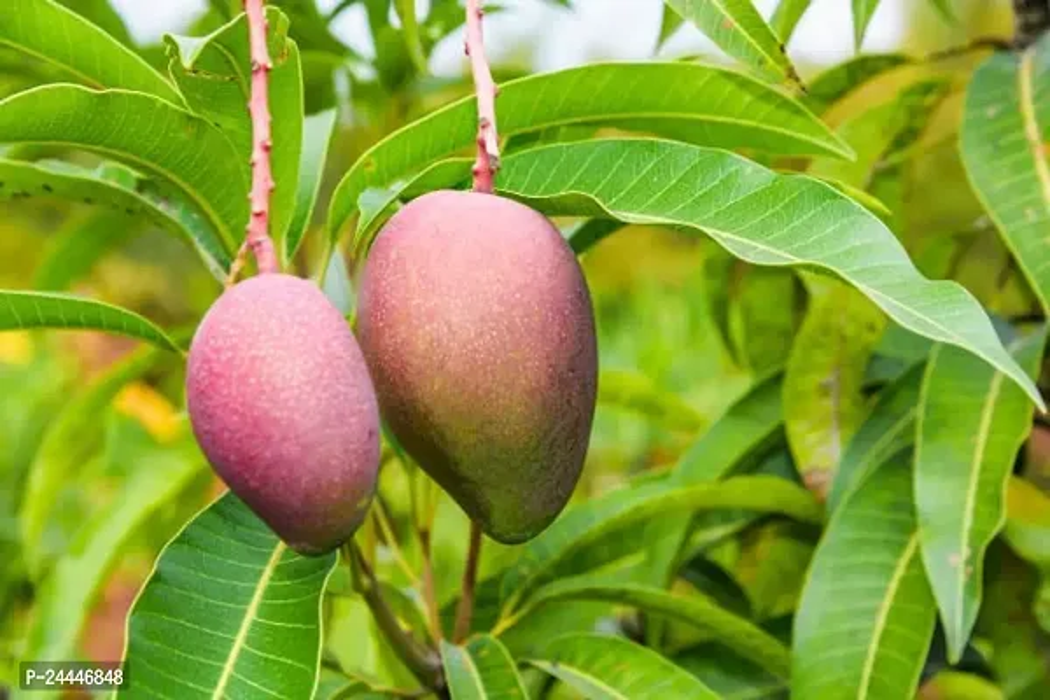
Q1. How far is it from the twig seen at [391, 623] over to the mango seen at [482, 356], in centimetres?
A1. ~22.8 cm

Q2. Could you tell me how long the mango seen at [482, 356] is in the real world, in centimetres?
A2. ~10.7 cm

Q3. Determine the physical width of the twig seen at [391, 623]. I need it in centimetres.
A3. ~0.7 cm

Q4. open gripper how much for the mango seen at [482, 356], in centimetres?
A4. ~6.8 cm

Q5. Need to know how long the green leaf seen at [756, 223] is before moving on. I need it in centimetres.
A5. ~18.5 cm

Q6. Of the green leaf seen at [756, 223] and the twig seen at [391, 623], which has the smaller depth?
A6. The green leaf

